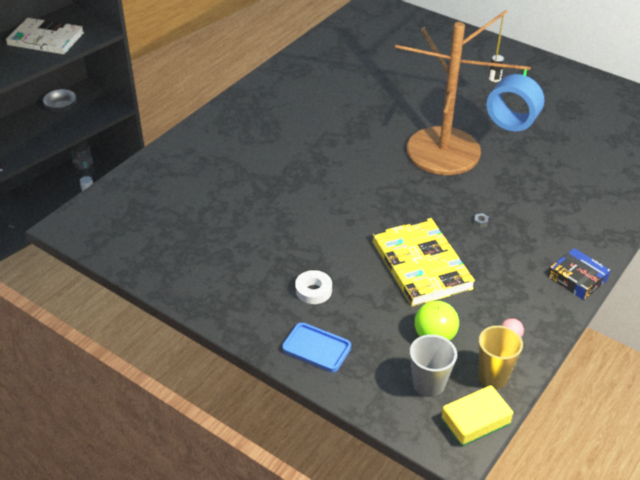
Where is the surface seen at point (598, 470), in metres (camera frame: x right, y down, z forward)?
(0.727, 0.602, 2.387)

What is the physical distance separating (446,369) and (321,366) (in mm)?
221

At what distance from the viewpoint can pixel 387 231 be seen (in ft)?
5.805

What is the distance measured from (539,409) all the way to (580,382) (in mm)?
163

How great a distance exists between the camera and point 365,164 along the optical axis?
1.954m

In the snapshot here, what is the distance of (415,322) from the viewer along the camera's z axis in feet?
5.176

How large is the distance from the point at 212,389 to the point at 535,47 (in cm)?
126.6

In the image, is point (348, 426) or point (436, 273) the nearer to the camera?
point (348, 426)

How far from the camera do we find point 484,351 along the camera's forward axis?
1.463m

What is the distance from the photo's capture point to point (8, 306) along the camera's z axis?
1420 millimetres

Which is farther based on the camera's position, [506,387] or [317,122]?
[317,122]

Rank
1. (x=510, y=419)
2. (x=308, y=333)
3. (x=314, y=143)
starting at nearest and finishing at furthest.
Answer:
(x=510, y=419)
(x=308, y=333)
(x=314, y=143)

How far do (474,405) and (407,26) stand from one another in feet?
4.018

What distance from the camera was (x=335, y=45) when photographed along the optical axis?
2299 mm

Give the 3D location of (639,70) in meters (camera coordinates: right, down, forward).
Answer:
(0.758, -0.402, 2.169)

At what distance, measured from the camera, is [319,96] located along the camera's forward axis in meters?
2.136

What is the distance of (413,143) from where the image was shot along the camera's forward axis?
198.5 centimetres
